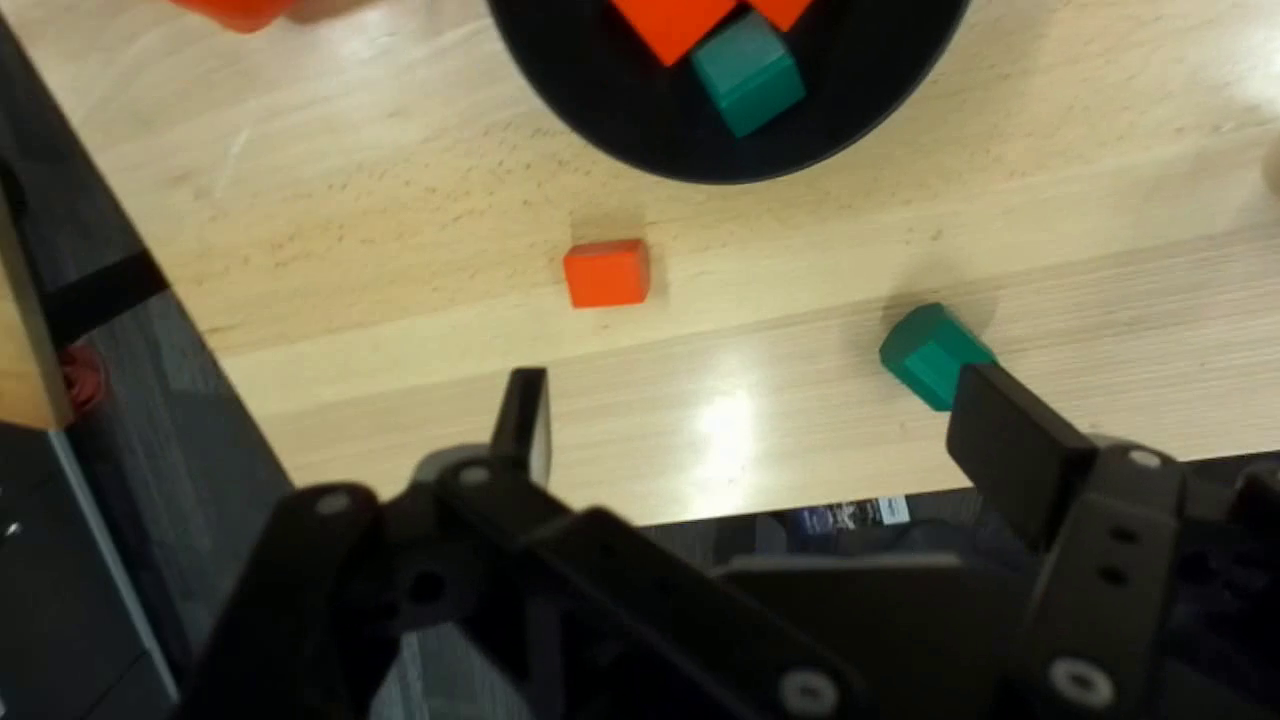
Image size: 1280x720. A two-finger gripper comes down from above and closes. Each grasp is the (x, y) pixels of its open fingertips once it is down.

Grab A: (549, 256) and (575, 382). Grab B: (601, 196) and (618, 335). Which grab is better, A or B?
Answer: B

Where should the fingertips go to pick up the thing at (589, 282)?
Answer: [[601, 221], [620, 313]]

